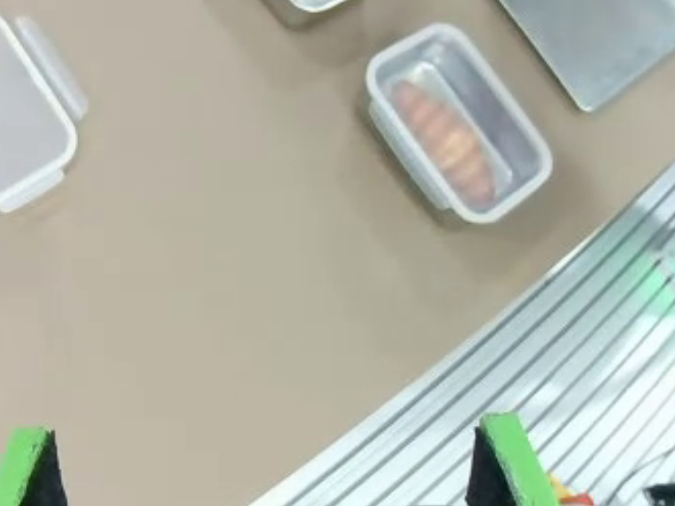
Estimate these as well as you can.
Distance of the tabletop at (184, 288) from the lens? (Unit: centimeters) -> 63.5 cm from the camera.
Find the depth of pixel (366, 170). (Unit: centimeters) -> Pixel (366, 170) sits about 71.9 cm away.
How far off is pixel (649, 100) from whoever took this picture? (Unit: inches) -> Depth: 34.4 in.
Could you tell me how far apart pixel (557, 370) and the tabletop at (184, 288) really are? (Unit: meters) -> I'd say 0.501 m.
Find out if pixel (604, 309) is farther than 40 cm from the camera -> yes
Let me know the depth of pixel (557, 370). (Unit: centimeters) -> The depth is 89.8 cm.
